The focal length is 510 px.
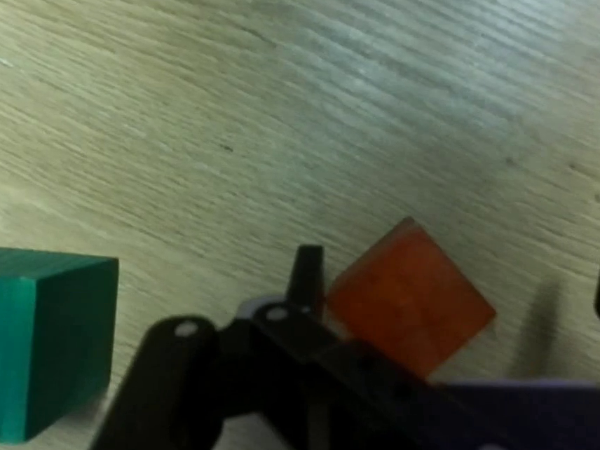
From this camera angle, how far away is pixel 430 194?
0.615 ft

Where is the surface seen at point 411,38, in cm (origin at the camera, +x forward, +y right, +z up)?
(18.7, 4.2, 6.9)

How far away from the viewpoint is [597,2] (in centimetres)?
17.7

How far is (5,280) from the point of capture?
0.157 meters

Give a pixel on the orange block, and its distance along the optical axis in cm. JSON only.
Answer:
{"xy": [413, 301], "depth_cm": 15.4}

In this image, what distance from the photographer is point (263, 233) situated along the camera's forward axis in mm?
197

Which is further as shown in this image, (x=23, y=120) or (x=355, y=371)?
(x=23, y=120)

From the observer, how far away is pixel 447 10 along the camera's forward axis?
0.607ft

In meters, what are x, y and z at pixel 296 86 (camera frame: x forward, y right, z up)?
(0.194, -0.001, 0.052)

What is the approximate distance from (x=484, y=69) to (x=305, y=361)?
138 millimetres

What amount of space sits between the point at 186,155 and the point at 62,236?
0.057 m

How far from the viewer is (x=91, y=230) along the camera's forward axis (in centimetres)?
20.5

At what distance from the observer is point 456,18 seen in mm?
185

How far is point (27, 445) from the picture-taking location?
21.3 cm

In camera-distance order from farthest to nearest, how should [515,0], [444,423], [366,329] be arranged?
[515,0] > [366,329] > [444,423]

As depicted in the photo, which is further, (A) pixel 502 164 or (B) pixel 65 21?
(B) pixel 65 21

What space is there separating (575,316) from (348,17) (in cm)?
14.0

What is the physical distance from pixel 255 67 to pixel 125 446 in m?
0.147
